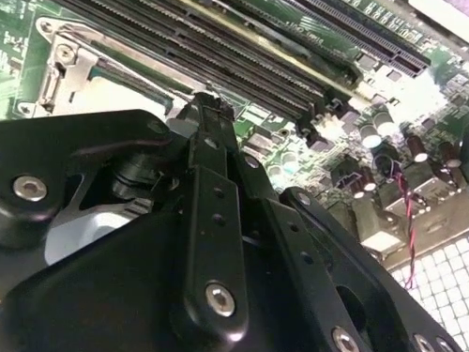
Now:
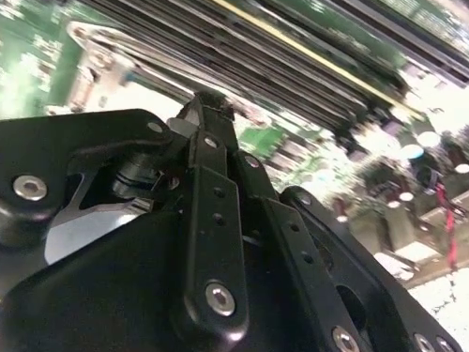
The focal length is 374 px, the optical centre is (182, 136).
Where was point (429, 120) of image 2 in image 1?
[387, 111]
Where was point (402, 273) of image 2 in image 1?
hidden
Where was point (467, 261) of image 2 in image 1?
[429, 249]
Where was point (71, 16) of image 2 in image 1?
[36, 11]
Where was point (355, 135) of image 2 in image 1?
[316, 126]
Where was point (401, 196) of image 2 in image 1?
[366, 187]
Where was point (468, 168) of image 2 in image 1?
[425, 157]
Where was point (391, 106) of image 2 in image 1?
[348, 97]
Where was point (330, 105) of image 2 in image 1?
[291, 97]
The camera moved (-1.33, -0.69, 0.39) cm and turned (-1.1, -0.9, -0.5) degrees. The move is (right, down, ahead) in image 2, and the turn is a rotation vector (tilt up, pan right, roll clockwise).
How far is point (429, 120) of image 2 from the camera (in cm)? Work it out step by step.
Same point in image 1: (387, 111)
Lens distortion: small
Without the rotation = (387, 111) rotated by (1.1, 0.9, 0.5) degrees = (395, 105)
Disparity in x = 395 − 429 = -34 px
Pixels from centre = 395 − 182 = 213 px
Depth = (focal length × move right − pixels from centre × move ahead) ÷ disparity = (374 × (-1.33) − 213 × 0.39) ÷ (-34) = (-497.42 − 83.07) ÷ (-34) = -580.49 ÷ (-34) = 17.1 cm
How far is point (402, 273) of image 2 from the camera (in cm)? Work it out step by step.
Same point in image 1: hidden, so can't triangulate
Depth ≈ 20.3 cm
